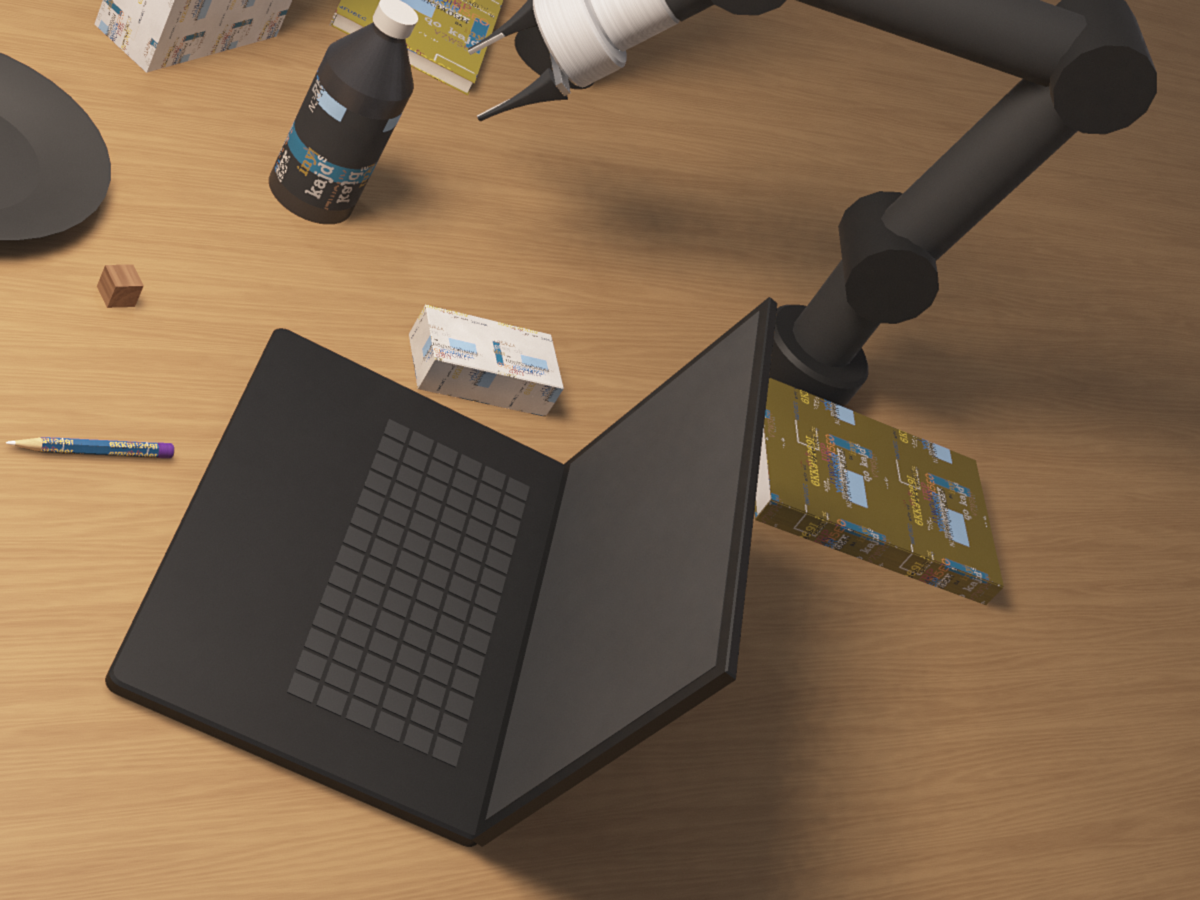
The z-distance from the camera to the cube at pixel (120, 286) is 4 ft.
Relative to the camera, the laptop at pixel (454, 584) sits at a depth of 4 ft.
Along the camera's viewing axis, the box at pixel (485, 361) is 4 ft out.
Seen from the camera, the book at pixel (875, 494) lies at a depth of 5 ft.
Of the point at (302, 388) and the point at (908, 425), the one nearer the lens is the point at (302, 388).
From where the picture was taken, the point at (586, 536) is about 4 ft away.
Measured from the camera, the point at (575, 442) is 4 ft away.
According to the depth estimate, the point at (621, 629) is 3 ft from the camera.
